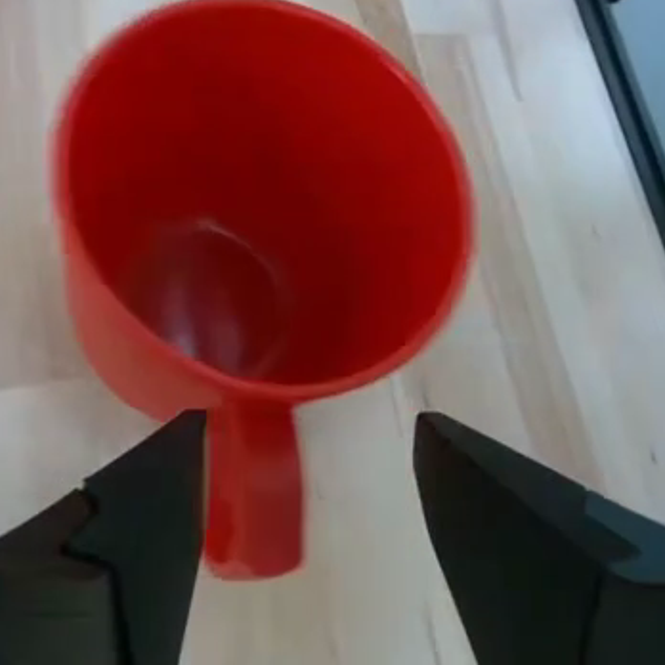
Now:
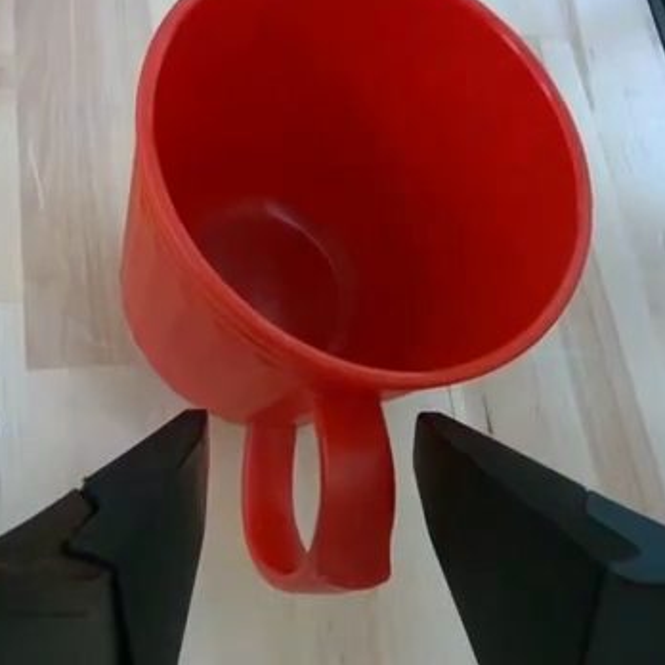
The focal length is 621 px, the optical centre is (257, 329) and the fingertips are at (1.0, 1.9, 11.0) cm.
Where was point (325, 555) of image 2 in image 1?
[247, 547]
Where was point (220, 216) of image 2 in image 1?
[161, 236]
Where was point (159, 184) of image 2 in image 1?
[78, 233]
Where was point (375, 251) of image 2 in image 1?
[306, 261]
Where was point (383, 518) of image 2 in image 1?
[301, 512]
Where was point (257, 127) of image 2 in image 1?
[186, 155]
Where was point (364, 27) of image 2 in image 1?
[272, 64]
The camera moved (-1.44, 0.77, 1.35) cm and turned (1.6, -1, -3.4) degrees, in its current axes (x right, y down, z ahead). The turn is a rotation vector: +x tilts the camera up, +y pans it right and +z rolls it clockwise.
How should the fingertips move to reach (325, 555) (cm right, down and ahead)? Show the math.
In image 1: (247, 547)
Lens distortion: small
Without the rotation = (247, 547) rotated by (-1.6, 1, 3.4) degrees = (244, 566)
Shift in x = 244 - 325 = -81 px
Pixels from centre = 244 - 257 = -13 px
Depth = (focal length × move right - pixels from centre × move ahead) / shift = (621 × (-1.44) - (-13) × 1.35) / (-81) = (-894.24 - (-17.55)) / (-81) = -876.69 / (-81) = 10.8 cm
Right of the camera = (x - centre x) × depth / focal length = (325 - 257) × 10.8 / 621 = 1.2 cm
Down from the camera = (y - centre y) × depth / focal length = (555 - 329) × 10.8 / 621 = 3.9 cm
Offset = (right, down, depth) - fingertips = (1.2, 3.9, 10.8) - (1.0, 1.9, 11.0) = (0.2, 2.0, -0.2) cm
Between the fingers? no
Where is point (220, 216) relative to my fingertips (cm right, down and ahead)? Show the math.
In image 1: (161, 236)
Lens distortion: small
Without the rotation = (161, 236) rotated by (-1.6, 1, 3.4) degrees = (178, 249)
Shift in x = 178 - 220 = -42 px
Pixels from centre = 178 - 257 = -79 px
Depth = (focal length × move right - pixels from centre × move ahead) / shift = (621 × (-1.44) - (-79) × 1.35) / (-42) = (-894.24 - (-106.65)) / (-42) = -787.59 / (-42) = 18.8 cm
Right of the camera = (x - centre x) × depth / focal length = (220 - 257) × 18.8 / 621 = -1.1 cm
Down from the camera = (y - centre y) × depth / focal length = (216 - 329) × 18.8 / 621 = -3.4 cm
Offset = (right, down, depth) - fingertips = (-1.1, -3.4, 18.8) - (1.0, 1.9, 11.0) = (-2.1, -5.3, 7.8) cm
Between the fingers? no
